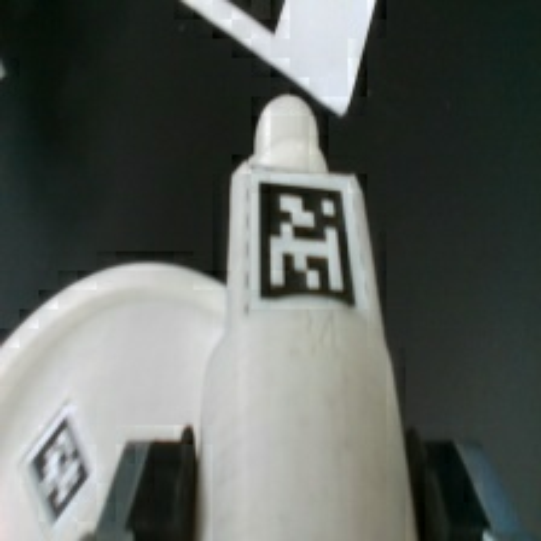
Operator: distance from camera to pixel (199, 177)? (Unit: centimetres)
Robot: Roughly 20.8 centimetres from the viewpoint.
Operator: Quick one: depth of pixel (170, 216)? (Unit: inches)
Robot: The depth is 8.0 inches.
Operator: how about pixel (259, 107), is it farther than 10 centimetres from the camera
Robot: yes
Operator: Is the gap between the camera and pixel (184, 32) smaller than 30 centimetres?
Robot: yes
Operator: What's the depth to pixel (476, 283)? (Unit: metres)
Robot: Depth: 0.204 metres.
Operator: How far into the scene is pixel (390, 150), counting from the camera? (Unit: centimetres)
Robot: That's 21.5 centimetres.
